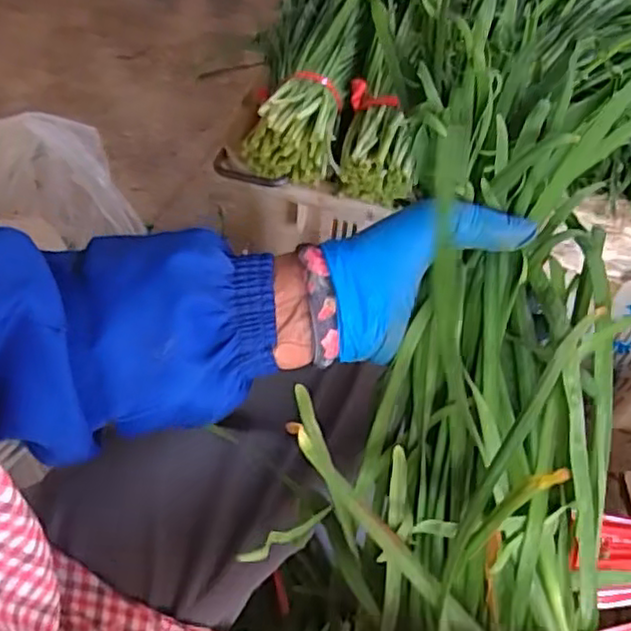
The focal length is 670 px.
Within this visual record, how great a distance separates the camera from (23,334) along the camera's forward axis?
316mm

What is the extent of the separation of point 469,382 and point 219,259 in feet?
0.45

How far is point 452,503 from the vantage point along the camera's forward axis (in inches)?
12.95

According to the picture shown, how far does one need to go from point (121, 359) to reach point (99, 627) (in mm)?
182

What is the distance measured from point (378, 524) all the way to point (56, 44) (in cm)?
143.7

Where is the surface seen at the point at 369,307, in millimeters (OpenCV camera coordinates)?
(27, -4, 336)

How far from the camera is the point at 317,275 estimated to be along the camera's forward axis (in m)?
0.33

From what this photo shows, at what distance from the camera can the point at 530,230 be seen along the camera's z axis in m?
0.35

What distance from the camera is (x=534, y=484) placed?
0.27m

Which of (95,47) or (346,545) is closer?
(346,545)

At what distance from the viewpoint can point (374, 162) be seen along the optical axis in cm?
63.7

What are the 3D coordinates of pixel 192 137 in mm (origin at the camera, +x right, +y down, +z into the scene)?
(-232, -339, 1293)

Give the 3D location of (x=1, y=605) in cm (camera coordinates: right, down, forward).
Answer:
(-12.7, 11.7, 28.5)

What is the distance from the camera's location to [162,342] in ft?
1.04

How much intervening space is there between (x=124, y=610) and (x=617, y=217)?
540mm

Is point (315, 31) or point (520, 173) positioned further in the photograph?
point (315, 31)

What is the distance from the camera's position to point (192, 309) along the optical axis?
32.4 cm

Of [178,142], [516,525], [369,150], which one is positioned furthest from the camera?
[178,142]

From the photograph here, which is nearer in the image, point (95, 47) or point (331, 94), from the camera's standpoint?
point (331, 94)

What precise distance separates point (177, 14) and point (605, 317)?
144.2cm

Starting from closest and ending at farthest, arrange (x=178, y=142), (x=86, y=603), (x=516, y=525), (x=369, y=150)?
(x=516, y=525)
(x=86, y=603)
(x=369, y=150)
(x=178, y=142)

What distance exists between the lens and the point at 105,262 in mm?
342

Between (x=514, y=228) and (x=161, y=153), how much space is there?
40.44 inches
